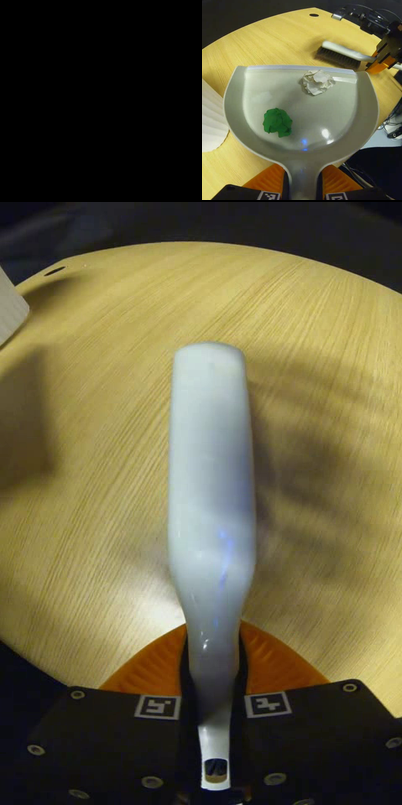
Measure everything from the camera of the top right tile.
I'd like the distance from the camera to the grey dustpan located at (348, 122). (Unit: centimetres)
The distance between the lens and the grey dustpan located at (348, 122) is 15.6 centimetres.

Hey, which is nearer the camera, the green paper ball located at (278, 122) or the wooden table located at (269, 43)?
Of the green paper ball located at (278, 122) and the wooden table located at (269, 43), the camera is closer to the green paper ball.

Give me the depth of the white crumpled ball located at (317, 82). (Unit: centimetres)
The white crumpled ball located at (317, 82) sits 16.3 centimetres from the camera.

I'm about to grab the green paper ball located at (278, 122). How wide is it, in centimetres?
The green paper ball located at (278, 122) has a width of 3.6 centimetres.

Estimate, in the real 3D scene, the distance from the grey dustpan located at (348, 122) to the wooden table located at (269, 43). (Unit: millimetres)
Measured point to point, the grey dustpan located at (348, 122) and the wooden table located at (269, 43) are 355 millimetres apart.

